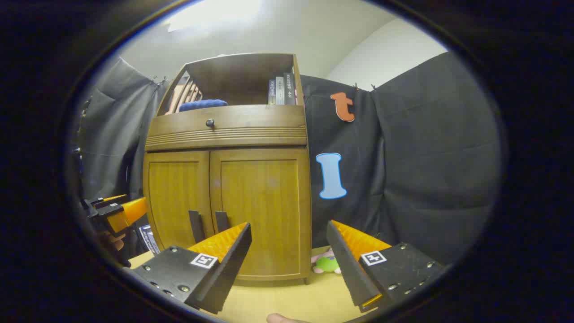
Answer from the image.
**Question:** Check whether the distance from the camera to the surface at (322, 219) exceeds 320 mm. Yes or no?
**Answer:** yes

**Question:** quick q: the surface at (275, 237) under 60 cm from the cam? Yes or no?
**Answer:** yes

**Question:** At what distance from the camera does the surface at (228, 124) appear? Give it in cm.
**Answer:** about 37.9 cm

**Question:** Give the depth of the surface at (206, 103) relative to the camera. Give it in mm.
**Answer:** about 392 mm

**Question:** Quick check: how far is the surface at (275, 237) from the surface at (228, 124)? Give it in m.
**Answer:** about 0.395 m

